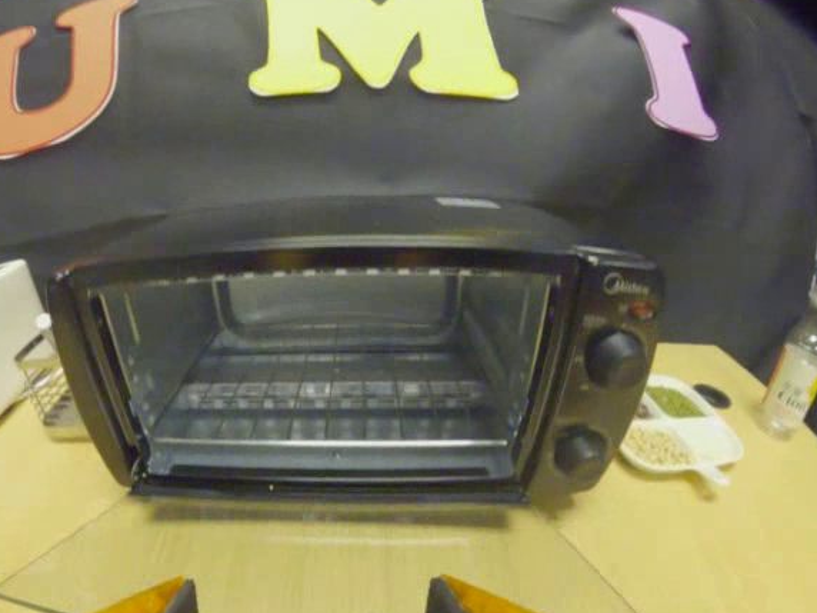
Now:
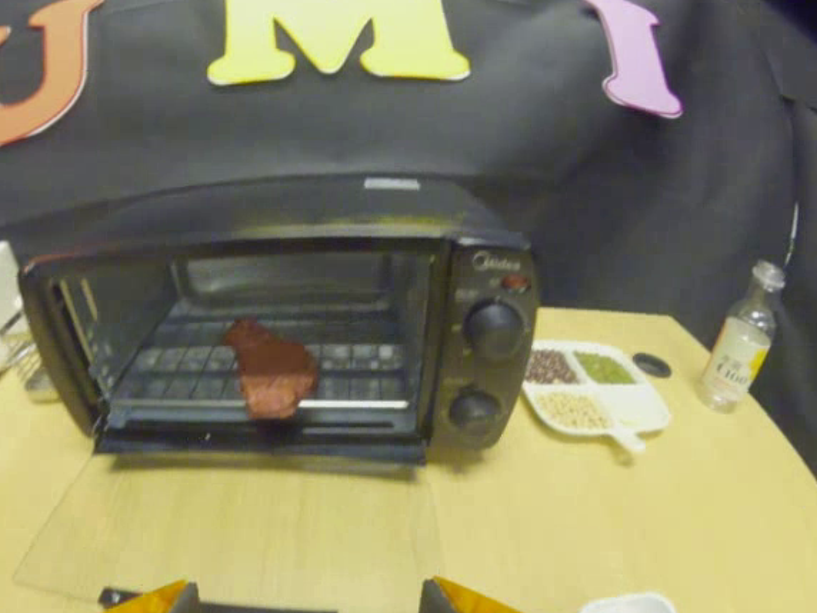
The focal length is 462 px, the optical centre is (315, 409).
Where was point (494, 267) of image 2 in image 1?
[624, 291]
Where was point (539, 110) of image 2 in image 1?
[585, 133]
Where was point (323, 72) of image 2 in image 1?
[371, 86]
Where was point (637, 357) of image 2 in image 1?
[698, 389]
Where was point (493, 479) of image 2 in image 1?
[588, 523]
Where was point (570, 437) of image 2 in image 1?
[655, 475]
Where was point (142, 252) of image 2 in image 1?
[211, 256]
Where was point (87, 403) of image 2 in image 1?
[124, 442]
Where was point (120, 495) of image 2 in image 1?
[165, 548]
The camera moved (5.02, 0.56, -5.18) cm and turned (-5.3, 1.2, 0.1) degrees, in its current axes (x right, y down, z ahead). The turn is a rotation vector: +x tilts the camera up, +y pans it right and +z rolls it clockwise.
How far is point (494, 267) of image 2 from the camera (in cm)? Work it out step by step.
In image 1: (624, 291)
Lens distortion: too large to triangulate
Depth by eye ≈ 24.3 cm
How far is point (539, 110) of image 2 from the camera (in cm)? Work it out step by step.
In image 1: (585, 133)
Lens distortion: too large to triangulate
Depth by eye ≈ 45.9 cm
